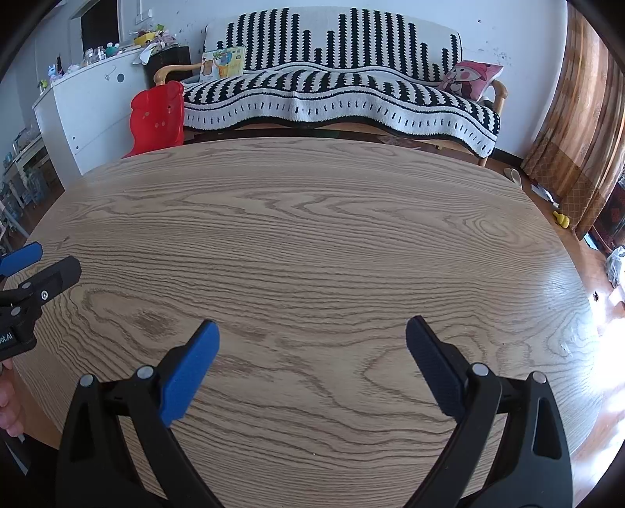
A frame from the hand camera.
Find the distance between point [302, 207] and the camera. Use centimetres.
27.1 cm
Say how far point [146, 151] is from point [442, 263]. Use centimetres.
116.9 cm
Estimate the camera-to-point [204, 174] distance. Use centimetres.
32.7 cm
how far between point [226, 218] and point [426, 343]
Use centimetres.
24.0 cm
